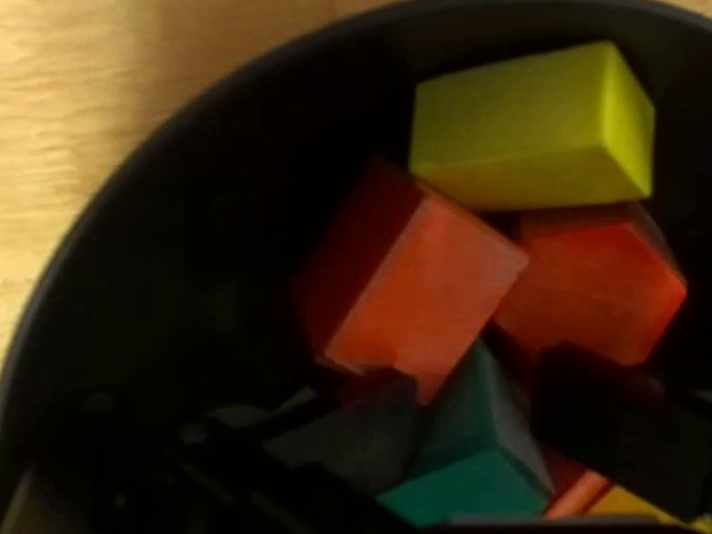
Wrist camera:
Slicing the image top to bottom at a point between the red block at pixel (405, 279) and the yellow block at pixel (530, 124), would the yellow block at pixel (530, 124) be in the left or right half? right
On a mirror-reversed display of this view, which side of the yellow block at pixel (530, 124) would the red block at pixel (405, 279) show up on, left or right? right
